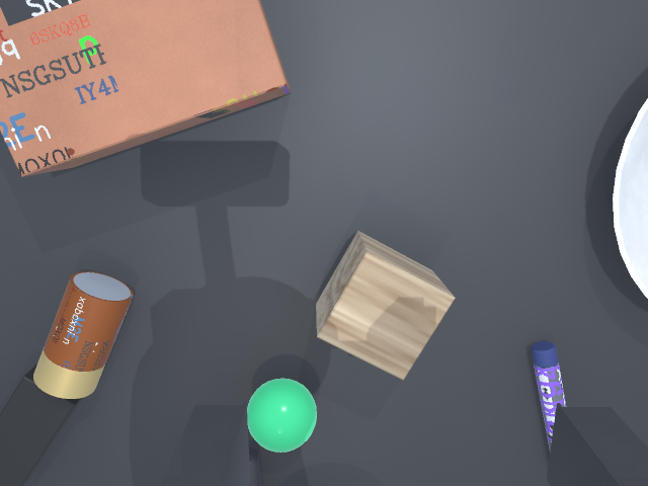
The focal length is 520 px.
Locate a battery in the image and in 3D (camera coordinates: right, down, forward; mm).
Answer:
(82,335), at (-125, 48, 266)

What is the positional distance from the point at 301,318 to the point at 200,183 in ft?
0.31

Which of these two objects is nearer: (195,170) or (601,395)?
(195,170)

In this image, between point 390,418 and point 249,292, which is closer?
point 249,292

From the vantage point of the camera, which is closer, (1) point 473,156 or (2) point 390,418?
(1) point 473,156

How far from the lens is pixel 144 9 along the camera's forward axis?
0.21 meters

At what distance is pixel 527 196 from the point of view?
0.29m

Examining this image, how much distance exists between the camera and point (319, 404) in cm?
31.4

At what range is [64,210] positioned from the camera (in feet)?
0.93

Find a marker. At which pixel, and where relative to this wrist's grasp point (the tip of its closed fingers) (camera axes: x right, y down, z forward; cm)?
[548,383], offset (11.2, 3.4, 17.7)

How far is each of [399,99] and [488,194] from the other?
0.07 metres

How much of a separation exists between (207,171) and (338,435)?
178 mm

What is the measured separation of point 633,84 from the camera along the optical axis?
0.907 feet

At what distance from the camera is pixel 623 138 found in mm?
283

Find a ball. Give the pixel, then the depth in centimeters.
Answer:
[281,415], 27.4 centimeters

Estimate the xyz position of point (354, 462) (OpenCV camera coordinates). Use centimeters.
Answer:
(1.9, 13.8, 32.4)

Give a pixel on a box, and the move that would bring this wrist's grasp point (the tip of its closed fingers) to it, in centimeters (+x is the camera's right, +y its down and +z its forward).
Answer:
(126, 73), offset (-10.2, -12.0, 9.6)

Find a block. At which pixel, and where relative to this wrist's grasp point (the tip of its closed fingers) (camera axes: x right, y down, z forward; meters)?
(381, 306), offset (0.010, -0.017, 0.125)

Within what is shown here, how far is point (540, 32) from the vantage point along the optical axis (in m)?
0.27

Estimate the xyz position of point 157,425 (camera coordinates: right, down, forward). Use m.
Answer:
(-0.102, 0.111, 0.315)

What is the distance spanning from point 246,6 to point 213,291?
0.15 metres

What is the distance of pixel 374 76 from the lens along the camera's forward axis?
0.893ft
